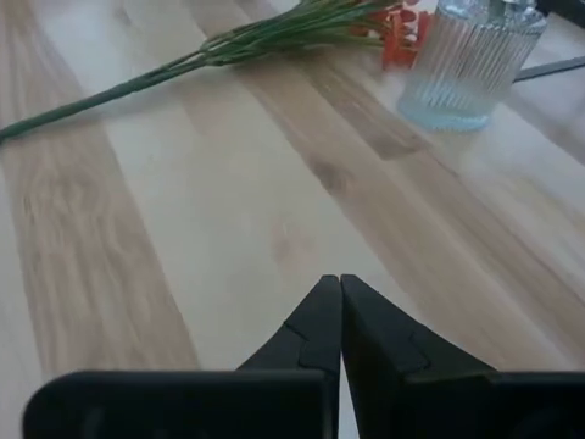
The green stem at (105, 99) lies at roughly 21.5 cm from the camera.
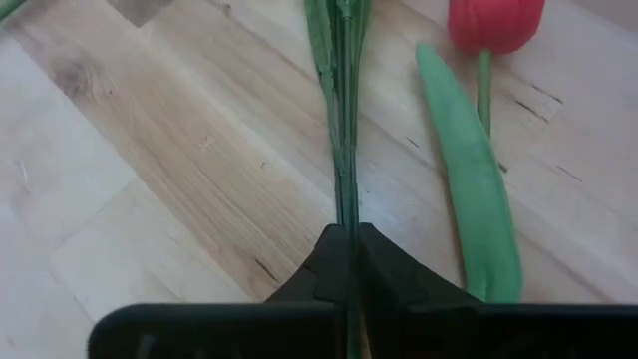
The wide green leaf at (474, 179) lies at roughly 9.2 cm from the camera.
